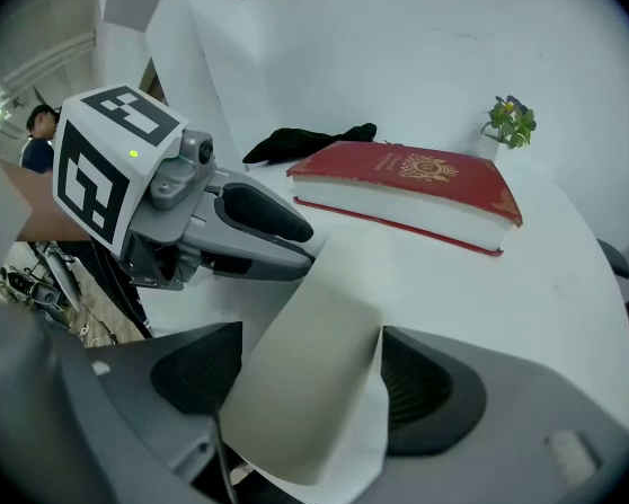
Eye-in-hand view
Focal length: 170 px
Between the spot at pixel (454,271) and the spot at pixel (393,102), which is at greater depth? The spot at pixel (393,102)
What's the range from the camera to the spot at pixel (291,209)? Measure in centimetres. 16.7 cm
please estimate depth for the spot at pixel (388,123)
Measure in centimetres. 34.8 cm
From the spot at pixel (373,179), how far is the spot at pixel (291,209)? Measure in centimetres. 9.1 cm
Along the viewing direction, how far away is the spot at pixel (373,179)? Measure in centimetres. 16.4 cm
